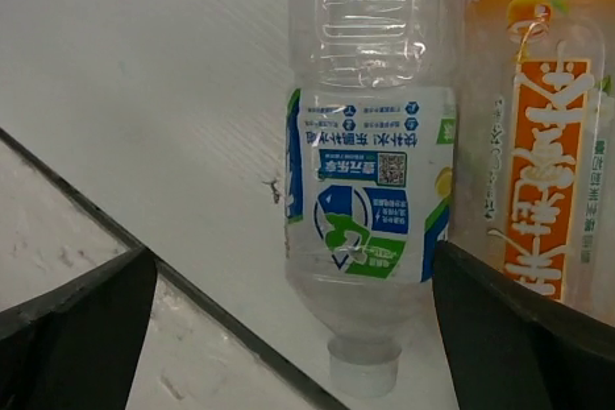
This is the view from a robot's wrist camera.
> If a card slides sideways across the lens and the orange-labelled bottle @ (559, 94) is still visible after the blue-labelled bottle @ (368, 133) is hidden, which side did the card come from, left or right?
left
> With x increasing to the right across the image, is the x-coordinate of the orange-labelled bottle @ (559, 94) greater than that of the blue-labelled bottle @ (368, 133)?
yes
